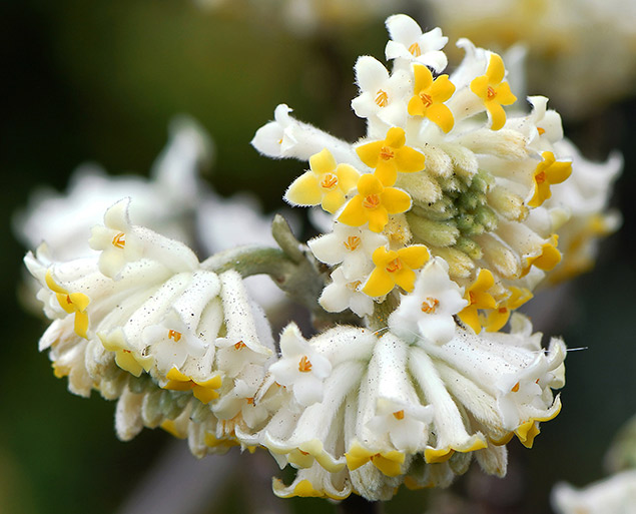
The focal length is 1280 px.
From the viewpoint of this photo, the flower cluster at 379,264 is twenty centimetres away.
The four-petaled flower at 429,306 and the flower cluster at 379,264 are one centimetre apart.
The four-petaled flower at 429,306 is at a depth of nineteen centimetres.
Seen from the camera, the yellow tubular flower at 494,91 lies at a depth of twenty-one centimetres.
In camera coordinates, the spot at 231,361 has a depth of twenty centimetres.
The camera is separated from the spot at 550,171 by twenty-one centimetres.
